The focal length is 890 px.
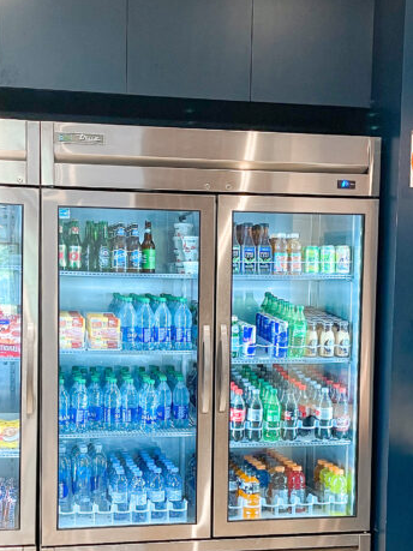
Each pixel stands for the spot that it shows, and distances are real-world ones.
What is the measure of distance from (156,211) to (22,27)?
86 cm

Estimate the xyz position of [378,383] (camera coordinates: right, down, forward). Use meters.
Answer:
(0.70, 0.44, 3.61)

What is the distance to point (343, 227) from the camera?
375cm

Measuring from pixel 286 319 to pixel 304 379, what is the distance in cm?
30

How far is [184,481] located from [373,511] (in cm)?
79

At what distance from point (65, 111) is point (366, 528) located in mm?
2136

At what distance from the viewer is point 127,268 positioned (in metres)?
3.56

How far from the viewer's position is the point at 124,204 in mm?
3387

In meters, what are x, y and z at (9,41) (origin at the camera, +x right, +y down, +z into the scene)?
(-0.75, -0.88, 3.46)

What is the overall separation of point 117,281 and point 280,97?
39.7 inches

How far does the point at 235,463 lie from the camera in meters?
3.82

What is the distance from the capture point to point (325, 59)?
3.74m

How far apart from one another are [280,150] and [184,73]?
491mm

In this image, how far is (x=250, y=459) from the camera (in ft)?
12.6

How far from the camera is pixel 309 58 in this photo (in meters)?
3.72

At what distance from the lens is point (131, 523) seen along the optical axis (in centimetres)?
344

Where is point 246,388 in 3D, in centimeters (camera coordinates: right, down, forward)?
(17, 48, 378)

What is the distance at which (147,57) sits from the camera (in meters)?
3.57
